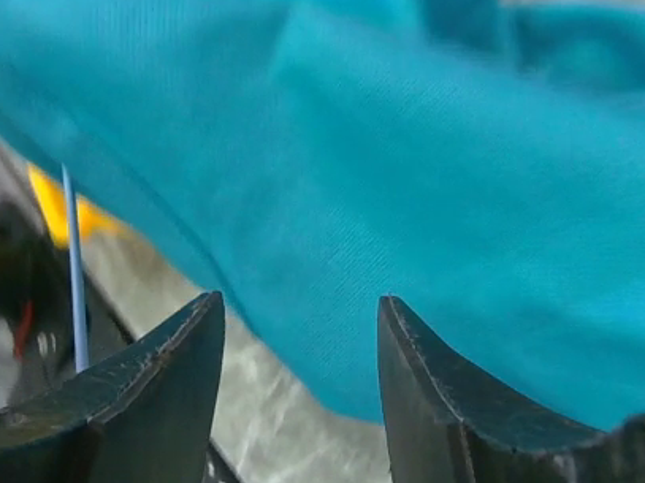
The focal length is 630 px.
When the point at (343, 395) and the point at (447, 365) are compared by distance to the camera, the closer is the point at (447, 365).
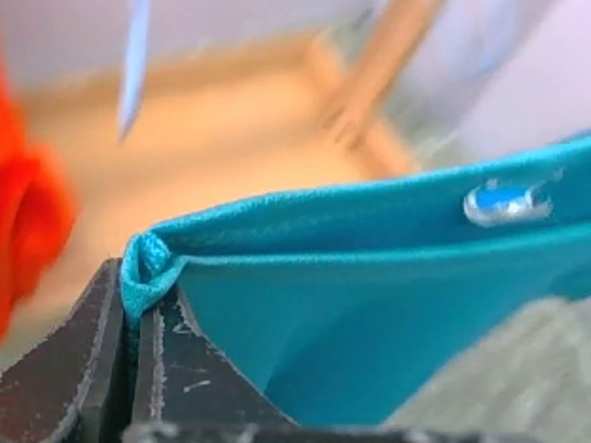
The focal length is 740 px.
When the point at (214, 36) and the point at (69, 112) are compared by distance to the camera, the closer is the point at (69, 112).
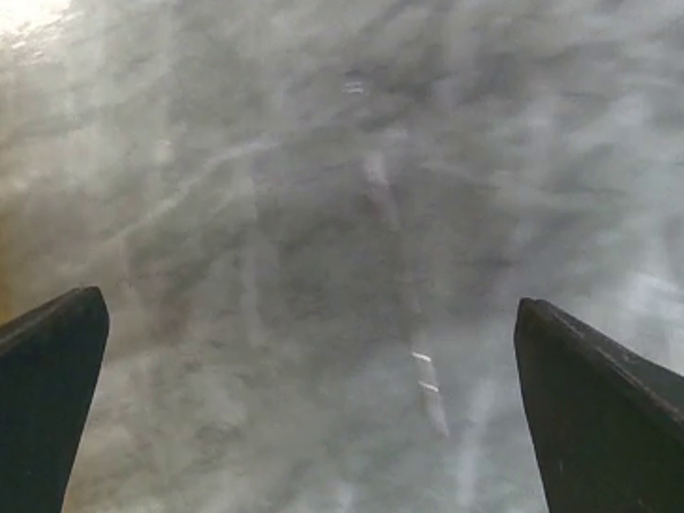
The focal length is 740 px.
When the point at (476, 390) and the point at (29, 371) are compared by distance to the camera, the closer is the point at (29, 371).
